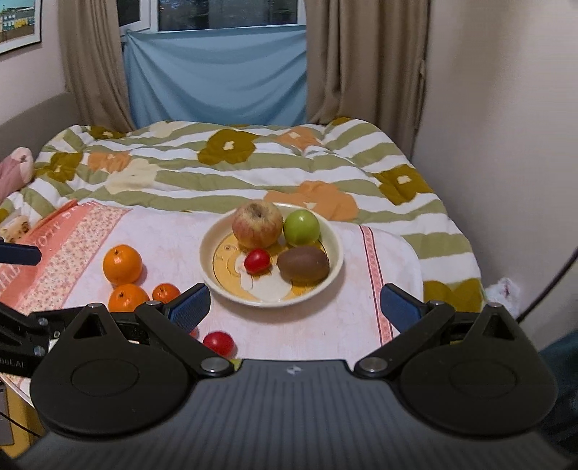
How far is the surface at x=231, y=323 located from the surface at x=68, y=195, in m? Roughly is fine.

Roughly 1.04 m in a straight line.

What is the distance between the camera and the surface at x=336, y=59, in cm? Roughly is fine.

The camera is 108 cm from the surface at x=336, y=59.

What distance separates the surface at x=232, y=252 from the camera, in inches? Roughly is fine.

Estimated at 15 in.

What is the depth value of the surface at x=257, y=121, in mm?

Depth: 1539 mm.

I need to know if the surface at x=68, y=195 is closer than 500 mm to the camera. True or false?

False

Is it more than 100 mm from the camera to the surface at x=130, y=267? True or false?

True

